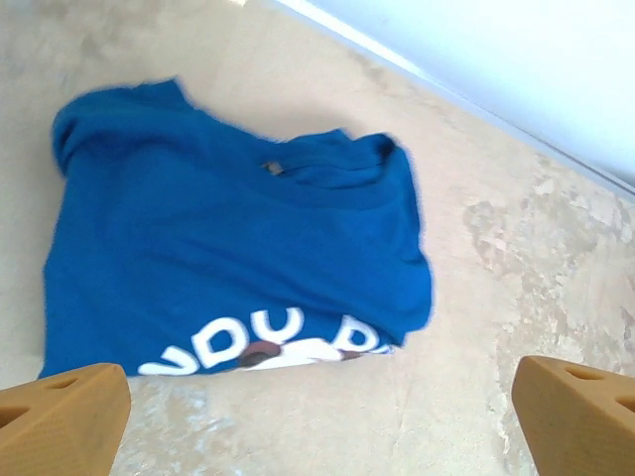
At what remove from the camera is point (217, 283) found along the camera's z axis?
214 mm

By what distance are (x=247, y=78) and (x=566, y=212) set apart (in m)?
0.430

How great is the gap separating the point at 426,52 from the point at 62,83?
1.415ft

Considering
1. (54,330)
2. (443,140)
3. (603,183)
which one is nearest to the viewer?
(54,330)

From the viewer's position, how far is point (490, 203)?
42.9 cm

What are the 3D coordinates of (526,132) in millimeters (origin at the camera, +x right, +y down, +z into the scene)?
(288, -140, 519)

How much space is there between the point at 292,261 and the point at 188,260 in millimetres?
58

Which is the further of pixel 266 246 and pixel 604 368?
pixel 604 368

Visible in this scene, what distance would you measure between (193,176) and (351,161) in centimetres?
10.7

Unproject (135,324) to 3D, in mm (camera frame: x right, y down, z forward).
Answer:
(-92, 46, 198)

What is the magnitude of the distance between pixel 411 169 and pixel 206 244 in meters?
0.167

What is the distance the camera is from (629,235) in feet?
1.818

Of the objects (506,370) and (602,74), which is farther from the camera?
(602,74)

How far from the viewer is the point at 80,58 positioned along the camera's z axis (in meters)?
0.269

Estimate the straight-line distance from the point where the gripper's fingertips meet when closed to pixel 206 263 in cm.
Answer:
13.5

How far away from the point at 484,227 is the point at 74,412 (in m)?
0.410

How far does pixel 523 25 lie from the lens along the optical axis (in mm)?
460

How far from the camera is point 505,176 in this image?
459 mm

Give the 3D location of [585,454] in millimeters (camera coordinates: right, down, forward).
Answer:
(50, 40, 70)

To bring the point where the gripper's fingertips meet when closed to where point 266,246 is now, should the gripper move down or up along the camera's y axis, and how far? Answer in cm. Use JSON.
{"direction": "up", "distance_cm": 2.8}

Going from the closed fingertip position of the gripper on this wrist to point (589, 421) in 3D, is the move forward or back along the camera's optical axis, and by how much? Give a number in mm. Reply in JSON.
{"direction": "back", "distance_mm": 25}

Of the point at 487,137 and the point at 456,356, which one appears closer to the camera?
the point at 456,356

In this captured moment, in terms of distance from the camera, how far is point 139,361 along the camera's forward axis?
0.204m

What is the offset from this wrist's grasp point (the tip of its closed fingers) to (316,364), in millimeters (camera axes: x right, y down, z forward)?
(1, 59, 185)

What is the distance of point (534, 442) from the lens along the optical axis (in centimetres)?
8.6

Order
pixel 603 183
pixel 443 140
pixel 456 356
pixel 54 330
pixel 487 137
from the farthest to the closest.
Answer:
pixel 603 183 → pixel 487 137 → pixel 443 140 → pixel 456 356 → pixel 54 330

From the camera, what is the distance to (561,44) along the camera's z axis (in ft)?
1.561
